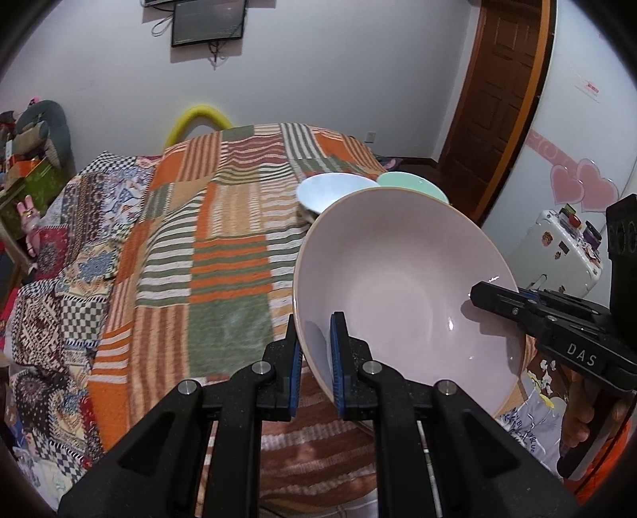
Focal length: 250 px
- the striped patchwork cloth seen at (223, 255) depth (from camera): 34.6 centimeters.
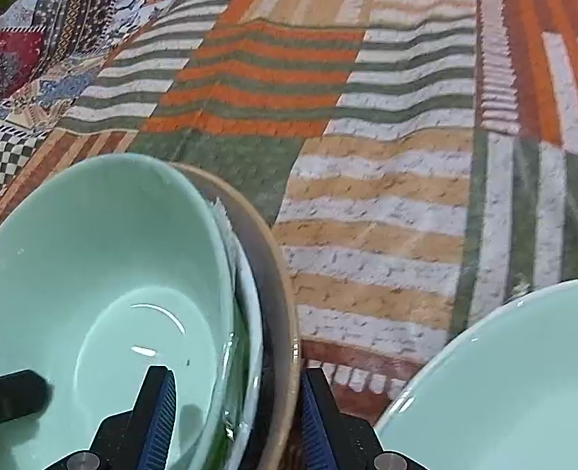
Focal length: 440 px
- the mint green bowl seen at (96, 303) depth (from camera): 16.5 centimeters.
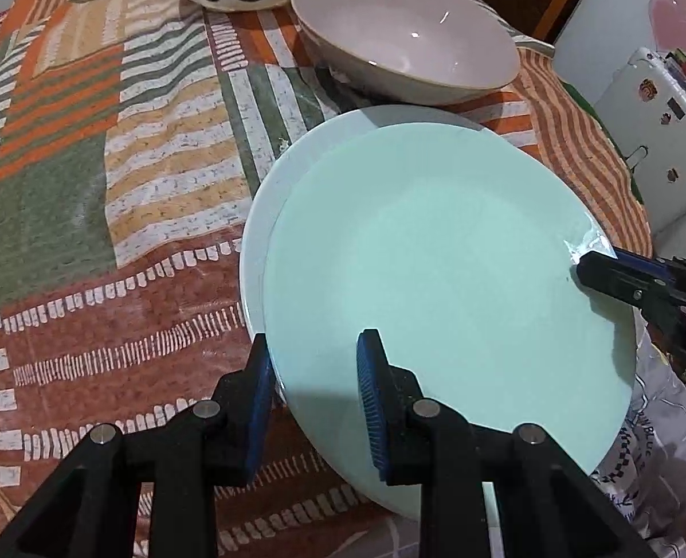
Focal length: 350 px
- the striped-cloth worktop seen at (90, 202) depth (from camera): 16.2 centimeters.
